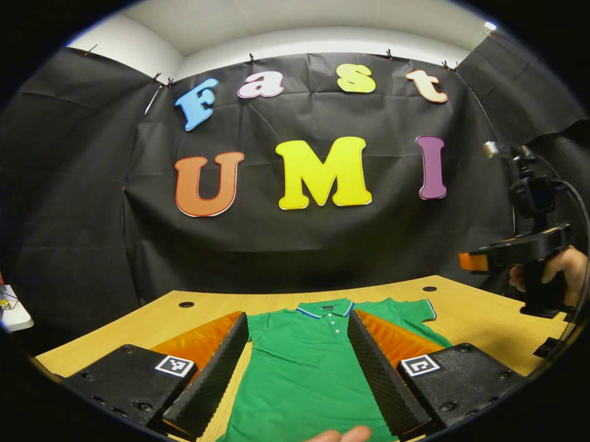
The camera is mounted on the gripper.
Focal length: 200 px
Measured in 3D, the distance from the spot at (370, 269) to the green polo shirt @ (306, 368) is 54.1 centimeters.
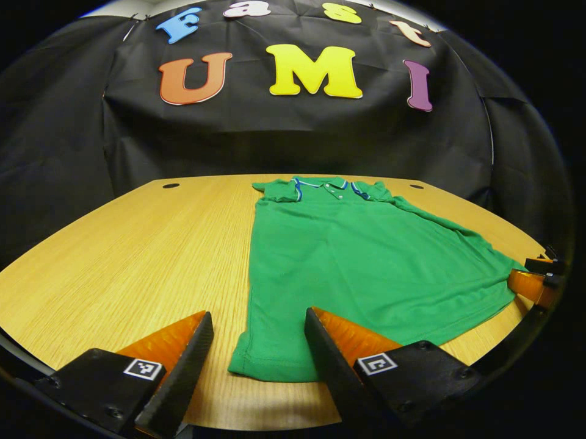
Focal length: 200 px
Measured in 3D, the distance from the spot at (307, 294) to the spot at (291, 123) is 67.6 centimeters.
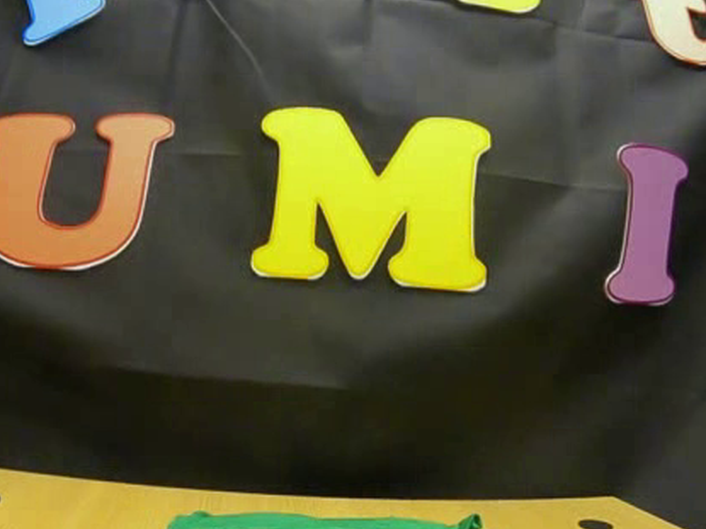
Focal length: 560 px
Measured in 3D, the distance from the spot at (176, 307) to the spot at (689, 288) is 82.8 centimeters.
